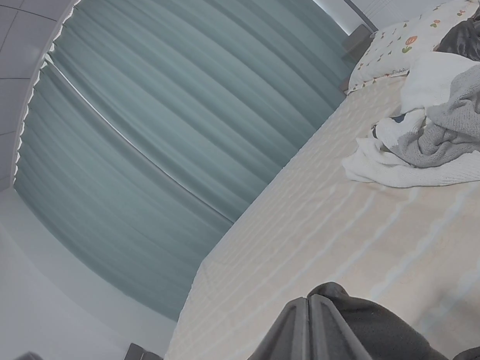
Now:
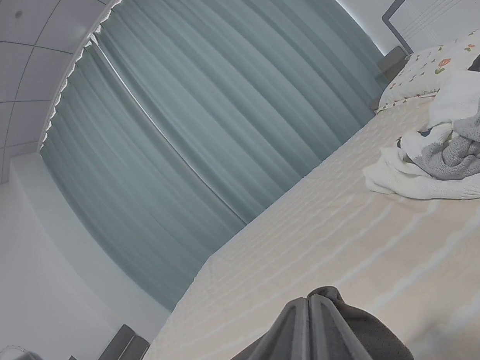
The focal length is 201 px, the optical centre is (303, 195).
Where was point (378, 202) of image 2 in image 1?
[360, 192]
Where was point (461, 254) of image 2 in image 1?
[444, 241]
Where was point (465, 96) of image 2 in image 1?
[436, 80]
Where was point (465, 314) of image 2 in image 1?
[452, 297]
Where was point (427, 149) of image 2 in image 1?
[403, 138]
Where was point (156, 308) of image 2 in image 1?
[159, 320]
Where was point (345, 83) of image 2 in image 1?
[312, 67]
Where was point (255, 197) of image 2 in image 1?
[237, 194]
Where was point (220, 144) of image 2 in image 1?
[194, 146]
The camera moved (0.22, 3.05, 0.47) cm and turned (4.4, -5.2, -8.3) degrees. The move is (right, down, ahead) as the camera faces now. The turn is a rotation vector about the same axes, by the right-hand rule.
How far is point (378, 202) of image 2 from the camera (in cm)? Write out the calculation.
Same point in image 1: (360, 192)
Lens distortion: small
Corrected for the turn = (360, 192) rotated by (-4.4, 5.2, 8.3) degrees = (379, 217)
Disparity in y = 217 − 202 = 15 px
Pixels from centre = 217 − 195 = 22 px
Depth = (focal length × move down − pixels from centre × move ahead) ÷ disparity = (201 × 3.05 − 22 × 0.47) ÷ 15 = (613.05 − 10.34) ÷ 15 = 602.71 ÷ 15 = 40.2 cm
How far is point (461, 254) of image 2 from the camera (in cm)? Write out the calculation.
Same point in image 1: (444, 241)
Lens distortion: too large to triangulate
Depth by eye ≈ 18.4 cm
